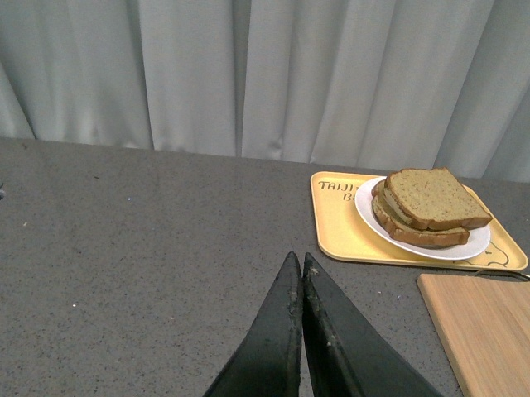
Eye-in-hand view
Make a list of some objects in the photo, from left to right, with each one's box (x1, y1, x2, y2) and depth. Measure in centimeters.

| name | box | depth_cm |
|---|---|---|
| gray curtain | [0, 0, 530, 182] | 58.9 |
| yellow tray | [311, 171, 528, 271] | 51.0 |
| white plate | [355, 177, 490, 261] | 48.0 |
| bread sandwich | [372, 168, 492, 247] | 47.1 |
| wooden cutting board | [417, 274, 530, 397] | 38.0 |

